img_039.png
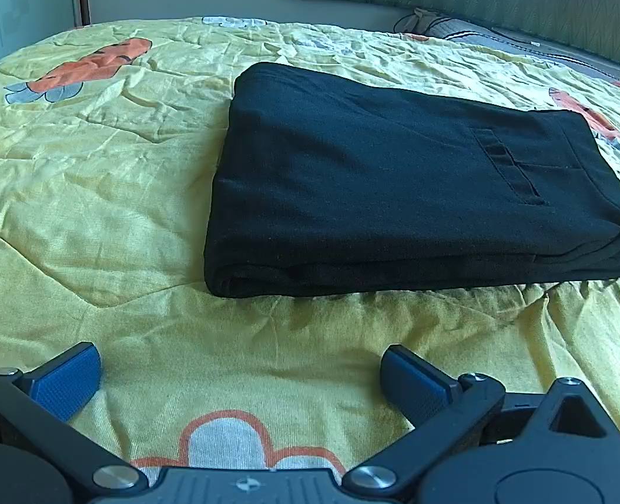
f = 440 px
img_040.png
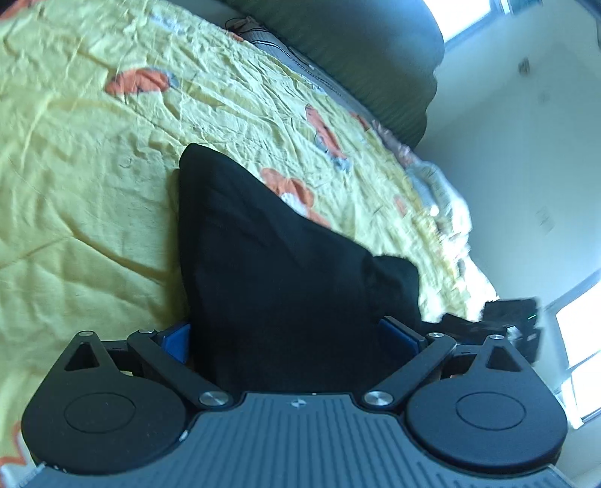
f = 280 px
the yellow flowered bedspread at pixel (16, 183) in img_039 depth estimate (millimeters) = 206
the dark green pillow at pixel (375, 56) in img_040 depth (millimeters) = 1275
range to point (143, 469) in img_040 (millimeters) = 34
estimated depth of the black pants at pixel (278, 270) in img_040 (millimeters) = 173
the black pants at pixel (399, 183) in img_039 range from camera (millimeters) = 205
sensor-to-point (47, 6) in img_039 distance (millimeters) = 975
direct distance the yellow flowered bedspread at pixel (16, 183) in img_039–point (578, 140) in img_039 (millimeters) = 368
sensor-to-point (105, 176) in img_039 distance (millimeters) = 221
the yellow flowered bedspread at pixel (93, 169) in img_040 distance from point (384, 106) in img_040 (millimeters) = 1929
